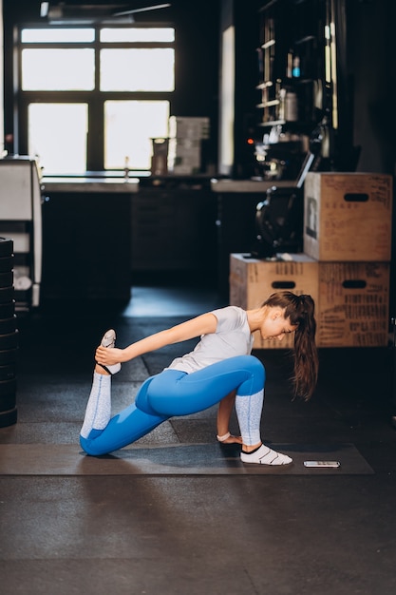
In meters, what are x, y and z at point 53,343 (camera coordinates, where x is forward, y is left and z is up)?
(7.09, 0.97, -0.31)

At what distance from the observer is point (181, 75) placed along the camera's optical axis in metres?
14.1

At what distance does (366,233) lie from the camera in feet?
22.6

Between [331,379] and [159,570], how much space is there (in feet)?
10.1

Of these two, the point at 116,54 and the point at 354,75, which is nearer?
the point at 354,75

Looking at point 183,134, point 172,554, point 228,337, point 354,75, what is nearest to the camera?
point 172,554

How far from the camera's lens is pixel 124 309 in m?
8.63

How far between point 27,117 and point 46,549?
11708 mm

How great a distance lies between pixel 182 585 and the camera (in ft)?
9.73

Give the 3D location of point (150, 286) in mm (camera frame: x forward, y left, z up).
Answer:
(10250, 463, 107)

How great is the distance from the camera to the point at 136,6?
1127 cm

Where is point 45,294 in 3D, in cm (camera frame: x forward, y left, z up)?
(920, 134, 3)

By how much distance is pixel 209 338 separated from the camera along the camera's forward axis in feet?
13.9

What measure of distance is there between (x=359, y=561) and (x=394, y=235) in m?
4.66

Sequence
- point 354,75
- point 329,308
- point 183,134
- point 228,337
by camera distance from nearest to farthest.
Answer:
point 228,337
point 329,308
point 354,75
point 183,134

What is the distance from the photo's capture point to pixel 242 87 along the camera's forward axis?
40.2 feet

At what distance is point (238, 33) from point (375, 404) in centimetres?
764

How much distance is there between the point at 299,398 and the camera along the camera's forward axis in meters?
5.53

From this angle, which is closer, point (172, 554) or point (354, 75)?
point (172, 554)

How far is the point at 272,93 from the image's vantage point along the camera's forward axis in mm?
11312

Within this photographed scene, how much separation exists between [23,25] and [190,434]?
1070cm

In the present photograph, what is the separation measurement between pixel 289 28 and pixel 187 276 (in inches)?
109

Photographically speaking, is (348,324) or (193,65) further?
(193,65)
